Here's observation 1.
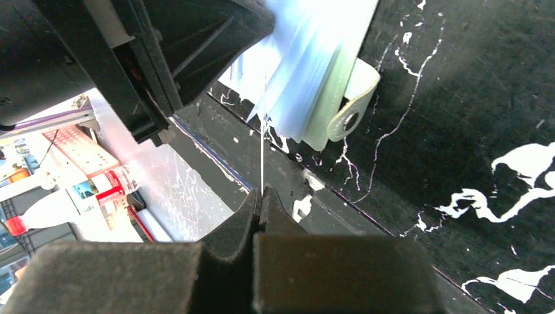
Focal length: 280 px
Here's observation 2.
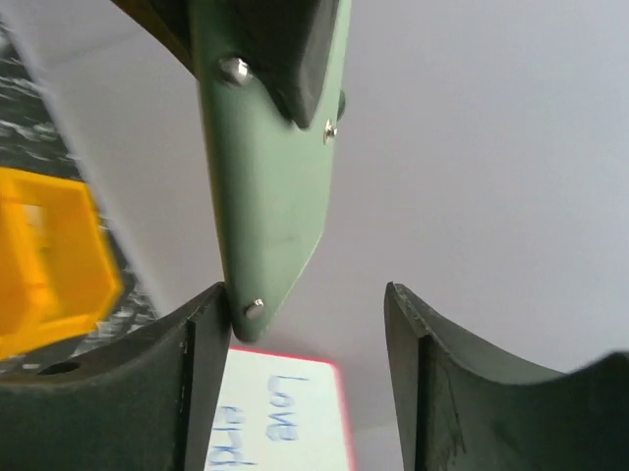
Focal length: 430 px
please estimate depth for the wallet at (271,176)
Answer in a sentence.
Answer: The image puts the wallet at (271,176) at a depth of 10.3 cm.
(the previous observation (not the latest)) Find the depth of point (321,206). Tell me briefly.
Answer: The depth of point (321,206) is 21.2 cm.
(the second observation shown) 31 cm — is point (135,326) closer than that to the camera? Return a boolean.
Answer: False
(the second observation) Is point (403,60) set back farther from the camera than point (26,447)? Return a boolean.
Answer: True
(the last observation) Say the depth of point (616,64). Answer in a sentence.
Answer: The estimated depth of point (616,64) from the camera is 60.5 cm.
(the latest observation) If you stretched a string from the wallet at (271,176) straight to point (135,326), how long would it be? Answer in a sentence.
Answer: Going straight from the wallet at (271,176) to point (135,326) covers 65.2 cm.
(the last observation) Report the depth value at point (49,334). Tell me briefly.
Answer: Point (49,334) sits 46.1 cm from the camera.
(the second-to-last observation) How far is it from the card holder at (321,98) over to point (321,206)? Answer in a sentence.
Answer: The segment joining the card holder at (321,98) and point (321,206) has a length of 8.5 cm.
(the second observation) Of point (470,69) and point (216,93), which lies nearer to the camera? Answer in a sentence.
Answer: When point (470,69) and point (216,93) are compared by distance to the camera, the closer is point (216,93).
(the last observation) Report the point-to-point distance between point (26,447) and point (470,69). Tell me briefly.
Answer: The distance from point (26,447) to point (470,69) is 67.9 cm.
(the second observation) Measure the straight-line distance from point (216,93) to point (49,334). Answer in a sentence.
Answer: The vector from point (216,93) to point (49,334) has a length of 47.9 cm.
